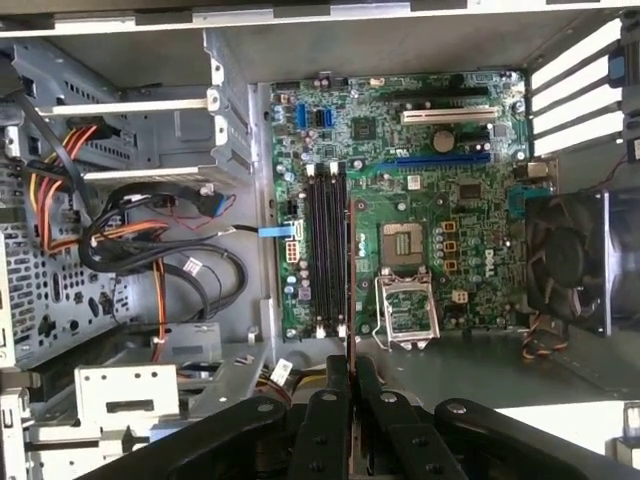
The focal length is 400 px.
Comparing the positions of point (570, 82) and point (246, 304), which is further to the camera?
point (246, 304)

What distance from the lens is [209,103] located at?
227mm

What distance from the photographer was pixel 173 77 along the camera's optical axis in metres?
0.348

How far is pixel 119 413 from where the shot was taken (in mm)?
237

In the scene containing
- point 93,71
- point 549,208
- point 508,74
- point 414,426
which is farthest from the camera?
point 508,74

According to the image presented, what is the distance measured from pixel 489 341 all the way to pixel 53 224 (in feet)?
1.233

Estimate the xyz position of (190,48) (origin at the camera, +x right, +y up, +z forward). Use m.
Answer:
(-0.096, 0.145, 0.290)

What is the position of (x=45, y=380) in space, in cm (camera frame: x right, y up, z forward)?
(-17.5, -8.7, 24.9)

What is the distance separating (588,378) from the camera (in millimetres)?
272

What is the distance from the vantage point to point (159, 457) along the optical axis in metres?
0.083

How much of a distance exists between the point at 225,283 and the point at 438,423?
1.024ft

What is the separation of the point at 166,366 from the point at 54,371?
0.287ft

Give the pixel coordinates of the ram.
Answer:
(350, 271)

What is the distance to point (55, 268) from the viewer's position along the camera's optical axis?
0.928ft

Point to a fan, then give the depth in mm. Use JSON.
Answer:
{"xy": [565, 260], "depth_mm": 280}

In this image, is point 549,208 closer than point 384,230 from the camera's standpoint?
Yes

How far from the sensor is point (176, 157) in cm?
38.2

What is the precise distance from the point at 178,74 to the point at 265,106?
81mm

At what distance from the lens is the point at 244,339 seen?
0.392 metres

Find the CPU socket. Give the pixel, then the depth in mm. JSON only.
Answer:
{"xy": [405, 251], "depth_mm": 376}
